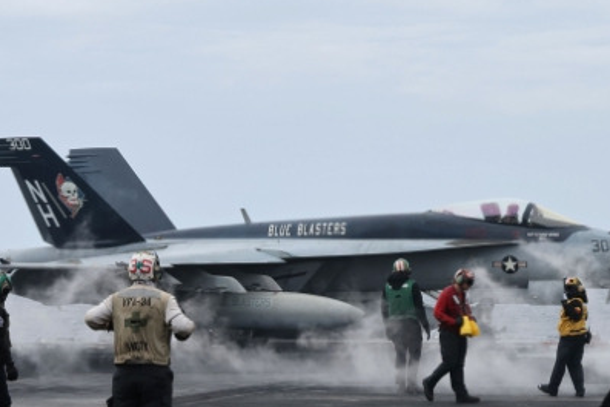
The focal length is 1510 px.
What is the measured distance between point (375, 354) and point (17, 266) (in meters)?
7.75

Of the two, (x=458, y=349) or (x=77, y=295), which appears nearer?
(x=458, y=349)

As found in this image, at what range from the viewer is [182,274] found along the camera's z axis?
3230 centimetres

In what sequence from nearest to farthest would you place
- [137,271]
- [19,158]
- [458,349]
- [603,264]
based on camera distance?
[137,271]
[458,349]
[603,264]
[19,158]

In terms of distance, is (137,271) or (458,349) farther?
(458,349)

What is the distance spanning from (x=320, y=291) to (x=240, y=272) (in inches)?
71.9

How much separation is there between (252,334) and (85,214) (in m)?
5.63

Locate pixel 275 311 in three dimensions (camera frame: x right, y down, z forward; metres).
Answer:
(-0.59, 2.18, 30.52)

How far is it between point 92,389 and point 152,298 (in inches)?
514

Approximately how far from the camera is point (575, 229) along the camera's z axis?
101ft

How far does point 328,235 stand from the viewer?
33553 mm

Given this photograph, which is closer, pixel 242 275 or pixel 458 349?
pixel 458 349

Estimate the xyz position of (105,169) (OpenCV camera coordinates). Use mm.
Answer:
(-5558, -939, 42178)

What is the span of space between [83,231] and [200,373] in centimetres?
837

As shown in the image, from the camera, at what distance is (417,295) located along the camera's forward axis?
70.7ft

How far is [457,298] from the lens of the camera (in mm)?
20278

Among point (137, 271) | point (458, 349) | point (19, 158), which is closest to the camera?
point (137, 271)

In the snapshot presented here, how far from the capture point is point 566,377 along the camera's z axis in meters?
25.8

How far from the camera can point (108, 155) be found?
42560 millimetres

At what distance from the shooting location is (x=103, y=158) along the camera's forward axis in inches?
1671

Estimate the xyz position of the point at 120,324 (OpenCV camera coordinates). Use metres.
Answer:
(-1.39, 0.91, 11.37)

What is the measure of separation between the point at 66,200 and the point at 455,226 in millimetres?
9547

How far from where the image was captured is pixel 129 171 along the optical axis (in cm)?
4203
